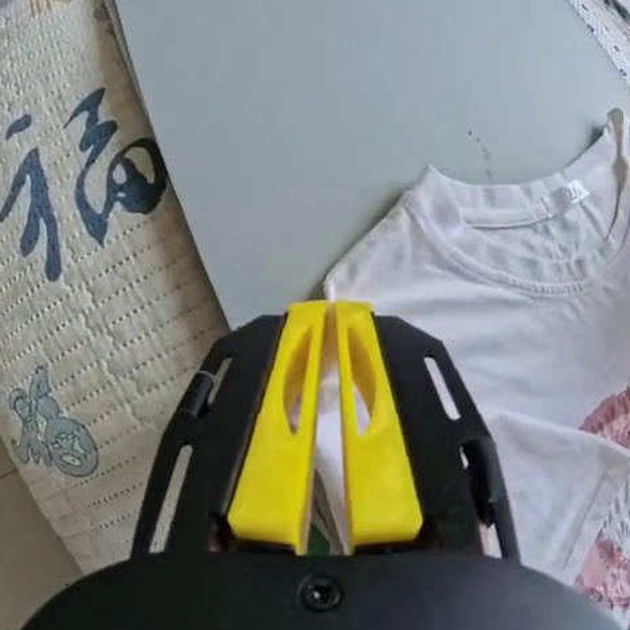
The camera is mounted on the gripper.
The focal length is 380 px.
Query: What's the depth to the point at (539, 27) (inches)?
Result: I'd say 11.5in.
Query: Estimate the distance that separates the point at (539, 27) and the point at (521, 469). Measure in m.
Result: Around 0.441m.
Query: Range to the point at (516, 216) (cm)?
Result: It's 25.1cm away.
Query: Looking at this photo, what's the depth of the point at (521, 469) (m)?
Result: The depth is 0.231m.
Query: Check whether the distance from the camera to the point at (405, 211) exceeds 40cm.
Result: no
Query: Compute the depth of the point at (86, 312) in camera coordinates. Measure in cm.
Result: Approximately 21.6cm.
